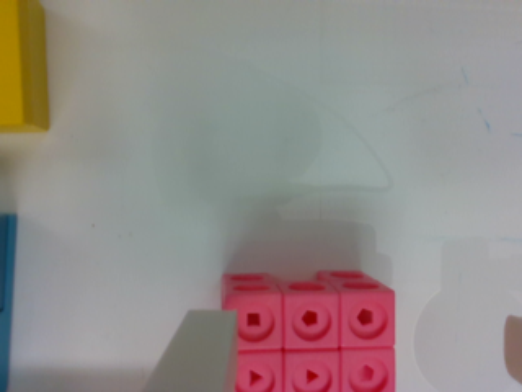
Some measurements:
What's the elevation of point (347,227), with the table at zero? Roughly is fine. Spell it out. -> Zero centimetres.
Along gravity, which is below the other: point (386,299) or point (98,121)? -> Point (98,121).
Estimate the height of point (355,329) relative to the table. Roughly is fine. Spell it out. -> Four centimetres.
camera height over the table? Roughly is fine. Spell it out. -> Twenty-one centimetres.
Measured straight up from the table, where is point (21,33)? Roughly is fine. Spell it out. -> Three centimetres.
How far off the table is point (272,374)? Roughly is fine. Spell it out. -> Four centimetres.
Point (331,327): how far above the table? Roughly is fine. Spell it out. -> Four centimetres.
